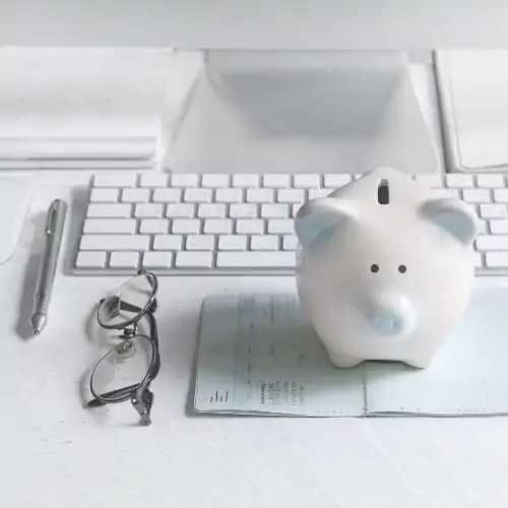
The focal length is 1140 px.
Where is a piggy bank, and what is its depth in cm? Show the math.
Position in the image: (384, 269)
Edges: (374, 359), (394, 170)
Apparent size = √((394 − 374)² + (359 − 170)²) = 190 px
True size ≈ 9.2 cm
Distance = focal length × true size ÷ apparent size = 1140 × 9.2 ÷ 190 = 55.2 cm
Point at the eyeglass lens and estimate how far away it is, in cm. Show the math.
Position in the image: (123, 368)
Edges: (97, 394), (149, 340)
Apparent size = √((149 − 97)² + (394 − 340)²) = 75 px
True size ≈ 4.2 cm
Distance = focal length × true size ÷ apparent size = 1140 × 4.2 ÷ 75 = 63.8 cm
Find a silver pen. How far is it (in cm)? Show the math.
Position in the image: (48, 264)
Edges: (36, 334), (60, 199)
Apparent size = √((60 − 36)² + (334 − 199)²) = 137 px
True size ≈ 8.0 cm
Distance = focal length × true size ÷ apparent size = 1140 × 8.0 ÷ 137 = 66.6 cm
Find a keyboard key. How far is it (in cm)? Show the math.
Position in the image: (256, 259)
Edges: (217, 259), (295, 259)
Apparent size = 295 − 217 = 78 px
True size ≈ 4.5 cm
Distance = focal length × true size ÷ apparent size = 1140 × 4.5 ÷ 78 = 65.8 cm
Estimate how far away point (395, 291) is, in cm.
54.5
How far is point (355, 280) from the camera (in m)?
0.547
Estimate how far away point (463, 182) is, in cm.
68.7
